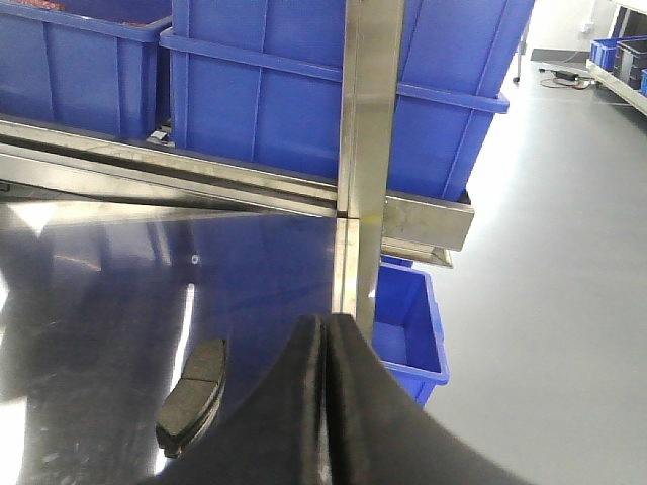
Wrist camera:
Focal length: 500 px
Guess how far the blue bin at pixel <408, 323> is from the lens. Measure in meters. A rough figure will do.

1.32 meters

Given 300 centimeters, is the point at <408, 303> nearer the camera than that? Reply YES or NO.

YES

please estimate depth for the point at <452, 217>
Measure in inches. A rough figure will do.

29 inches

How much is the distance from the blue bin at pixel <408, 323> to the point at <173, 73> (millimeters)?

899 millimeters

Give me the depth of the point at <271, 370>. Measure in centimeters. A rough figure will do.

9 centimeters

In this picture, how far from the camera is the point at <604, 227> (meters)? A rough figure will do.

2.32 meters

